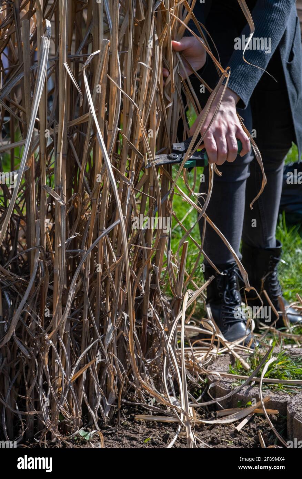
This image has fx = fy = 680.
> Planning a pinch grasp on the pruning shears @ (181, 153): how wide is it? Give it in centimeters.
5.2 centimeters
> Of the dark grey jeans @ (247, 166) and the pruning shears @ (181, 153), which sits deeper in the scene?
the dark grey jeans
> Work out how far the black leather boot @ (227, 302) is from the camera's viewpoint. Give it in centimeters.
170.3 centimeters
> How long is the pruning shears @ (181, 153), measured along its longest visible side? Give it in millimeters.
187 millimeters
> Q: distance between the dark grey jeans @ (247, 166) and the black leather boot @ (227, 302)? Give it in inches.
13.4 inches
